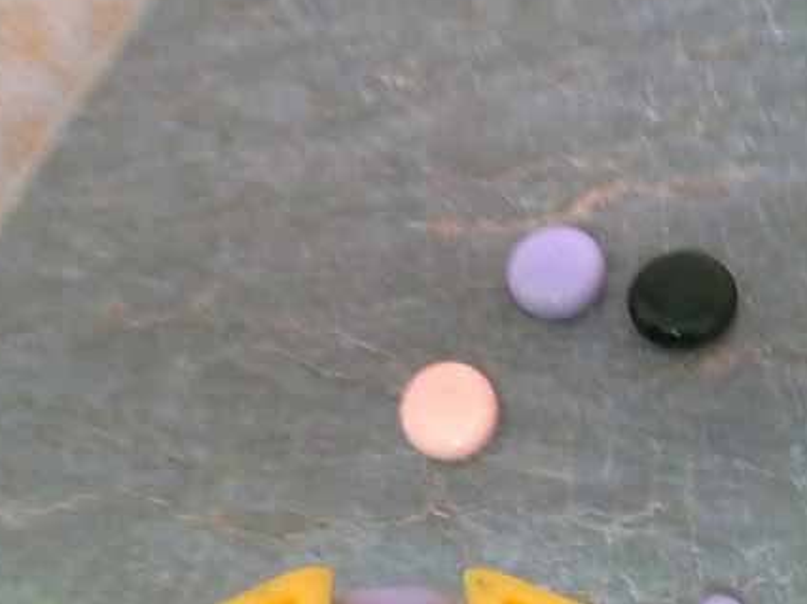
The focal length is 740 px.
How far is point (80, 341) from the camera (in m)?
0.504
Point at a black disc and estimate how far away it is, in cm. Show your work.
Pixel: (684, 294)
Opposite edges: (629, 300), (737, 300)
Span in pixels = 737 - 629 = 108 px
Real span ≈ 4.7 cm
Depth = focal length * real span / span in pixels = 740 * 4.7 / 108 = 32.2 cm
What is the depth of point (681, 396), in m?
0.343
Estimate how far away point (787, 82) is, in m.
0.389
